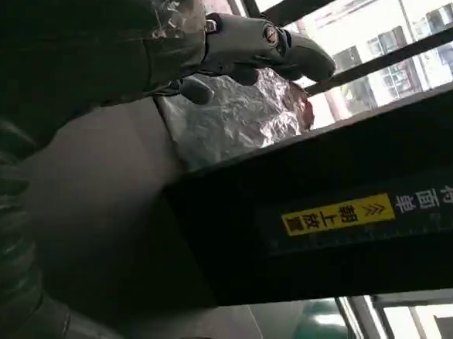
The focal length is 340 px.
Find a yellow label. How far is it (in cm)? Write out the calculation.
Pixel: (365, 211)
Edge pixels: (284, 224), (391, 206)
Size in the image = √((391 − 284)² + (224 − 206)²) = 109 px
True size ≈ 8.4 cm
Depth = focal length × true size ÷ size in the image = 340 × 8.4 ÷ 109 = 26.2 cm
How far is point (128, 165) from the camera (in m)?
0.306
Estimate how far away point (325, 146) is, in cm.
24.4
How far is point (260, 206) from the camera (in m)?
0.284
